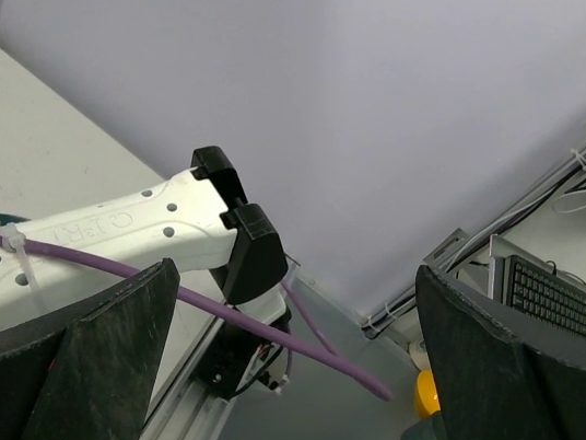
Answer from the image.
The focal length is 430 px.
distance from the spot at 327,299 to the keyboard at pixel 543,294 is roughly 42.9 centimeters
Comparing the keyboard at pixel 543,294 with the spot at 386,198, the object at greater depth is the spot at 386,198.
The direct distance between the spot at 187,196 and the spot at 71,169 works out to 55.4 centimeters.
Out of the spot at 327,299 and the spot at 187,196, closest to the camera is the spot at 187,196.
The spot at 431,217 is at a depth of 83.0 centimeters.
